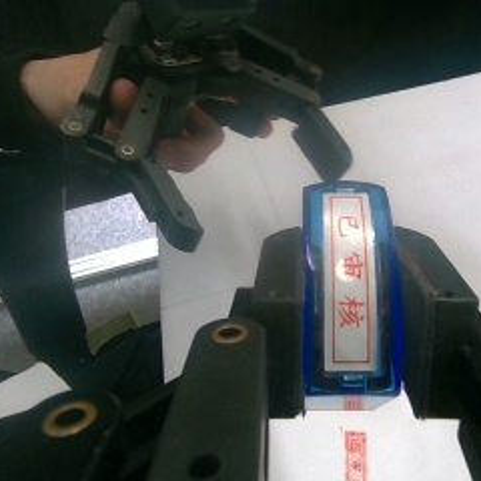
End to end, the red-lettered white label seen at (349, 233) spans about 4 centimetres.
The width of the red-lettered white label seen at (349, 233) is 1 centimetre.
